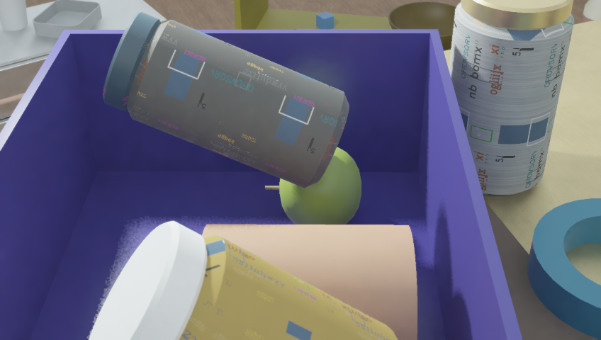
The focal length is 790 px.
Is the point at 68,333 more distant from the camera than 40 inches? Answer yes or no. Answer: No.
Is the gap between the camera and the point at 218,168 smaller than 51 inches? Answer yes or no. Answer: Yes.
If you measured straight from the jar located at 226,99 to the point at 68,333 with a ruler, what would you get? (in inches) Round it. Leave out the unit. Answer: 7
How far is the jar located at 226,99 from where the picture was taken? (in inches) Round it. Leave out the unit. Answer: 18
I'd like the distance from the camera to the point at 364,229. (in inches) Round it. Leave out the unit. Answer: 16
